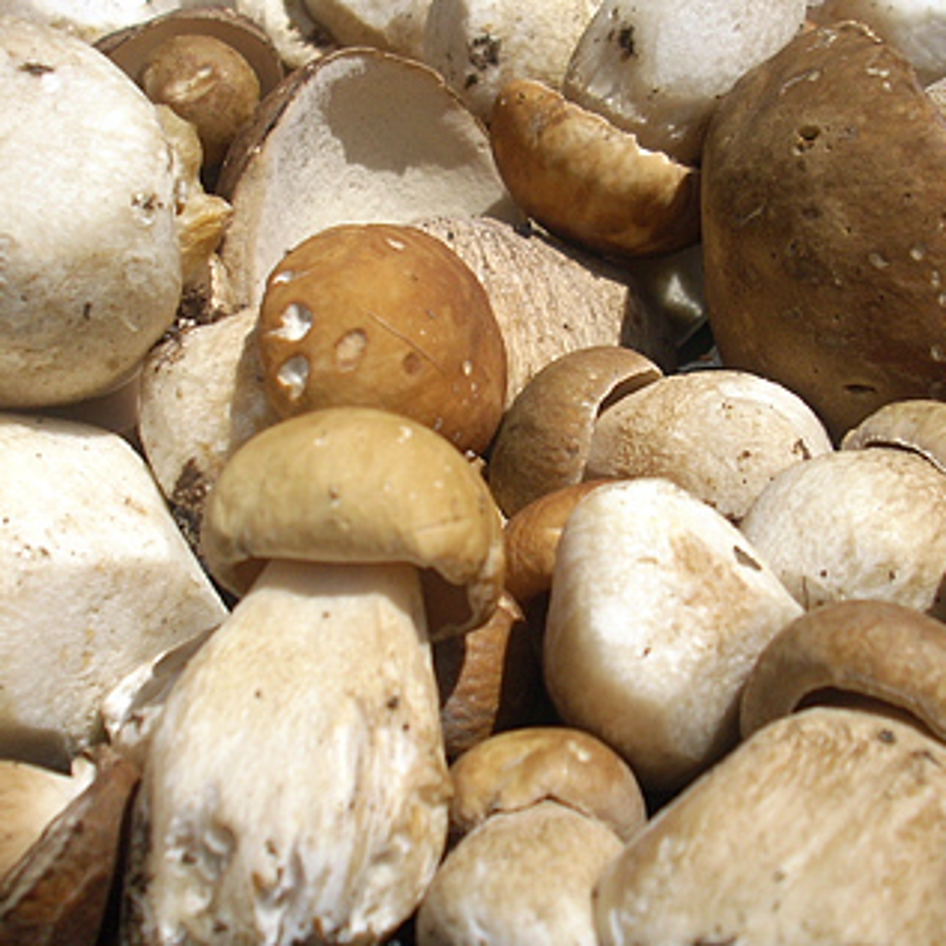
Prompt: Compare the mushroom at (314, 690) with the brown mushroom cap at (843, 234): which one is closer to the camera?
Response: the mushroom

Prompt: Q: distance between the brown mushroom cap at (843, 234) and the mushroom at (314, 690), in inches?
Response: 6.1 in

